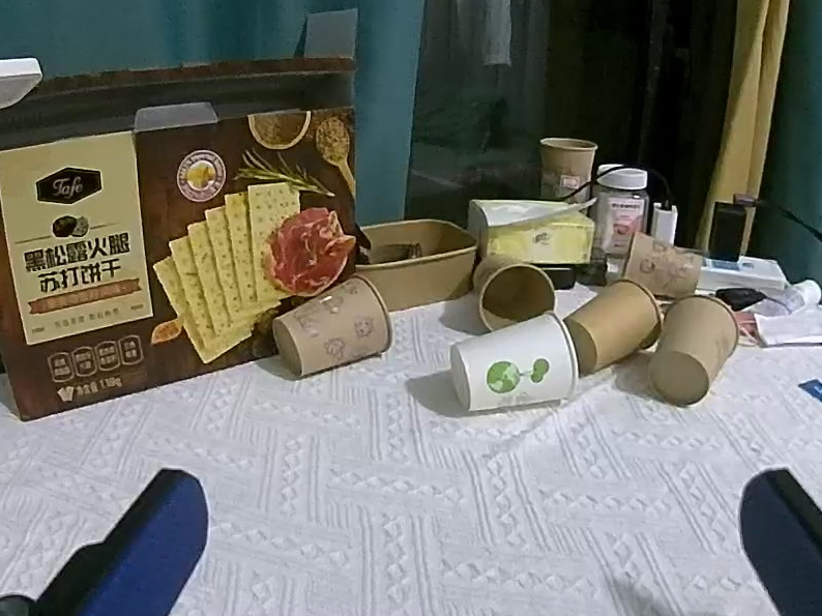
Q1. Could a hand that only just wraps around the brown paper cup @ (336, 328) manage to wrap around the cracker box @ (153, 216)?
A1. no

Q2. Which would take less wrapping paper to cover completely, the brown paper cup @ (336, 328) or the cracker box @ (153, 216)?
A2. the brown paper cup

